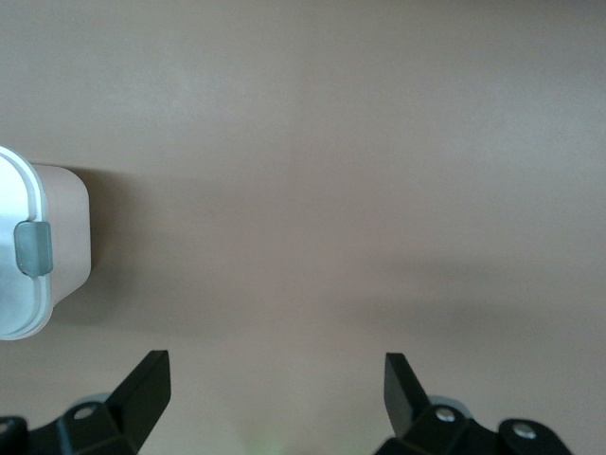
1. How long is the clip from one end to the other?
A. 7 centimeters
B. 4 centimeters
A
